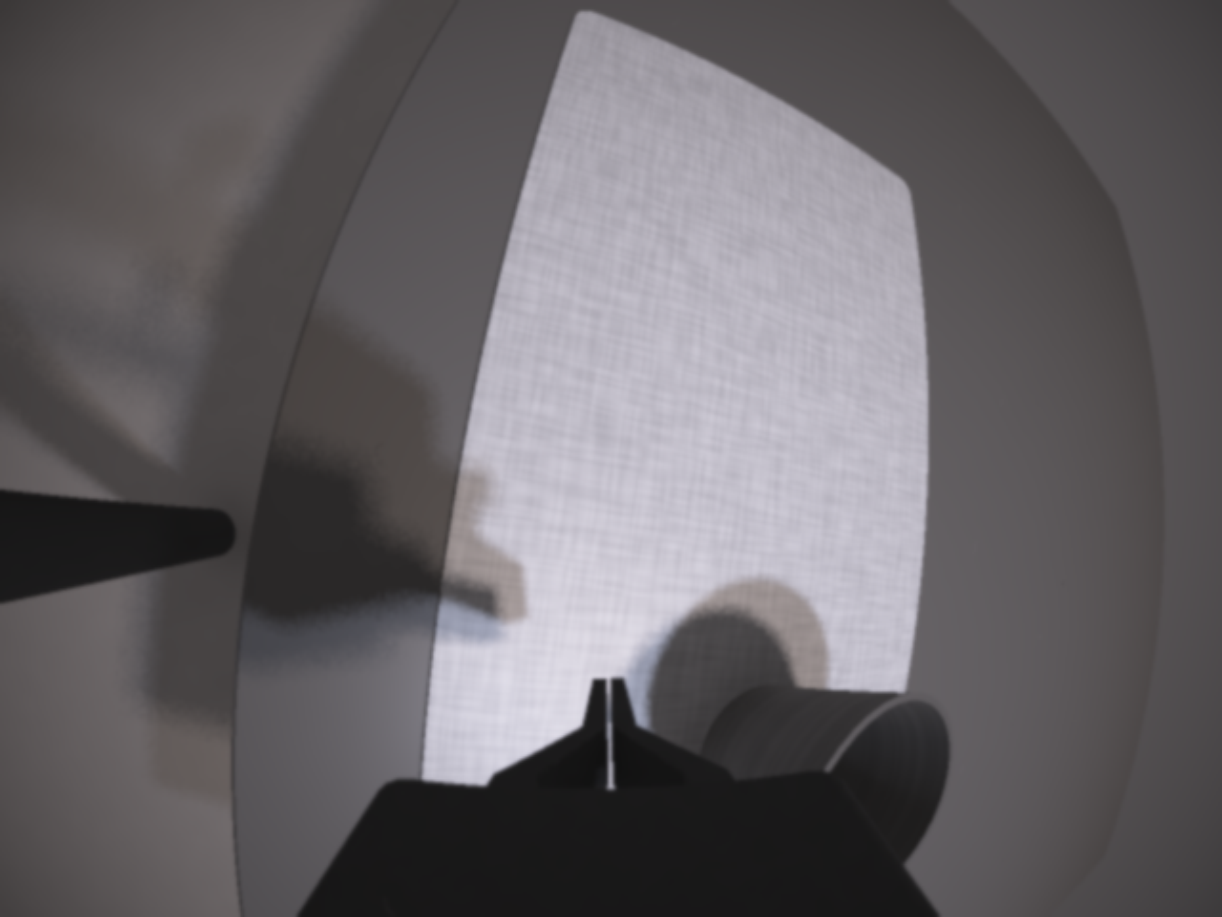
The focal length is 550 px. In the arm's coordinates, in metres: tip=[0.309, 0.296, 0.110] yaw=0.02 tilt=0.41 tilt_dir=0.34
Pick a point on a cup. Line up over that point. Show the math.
Cup: at (873, 767)
Going straight down, the gripper lands at: (550, 660)
Offset right in the image ≈ 0.131 m
Offset up in the image ≈ -0.063 m
Image right, in the arm's axes = (cos(yaw), sin(yaw)) = (cos(0.02), sin(0.02)) = (1.000, 0.020)
Image up, in the arm's axes = (-sin(yaw), cos(yaw)) = (-0.020, 1.000)
Move = offset right × image right + offset up × image up = 0.131 × (1.000, 0.020) + (-0.063) × (-0.020, 1.000) = (0.132, -0.060) m
New position = tip + move = (0.309, 0.296) + (0.132, -0.060) = (0.441, 0.236) m
Length of the move = √(0.132² + (-0.060)²) = 0.145 m
Lined up to begin with (within 0.02 m)? 0.145 ≥ 0.02, so no
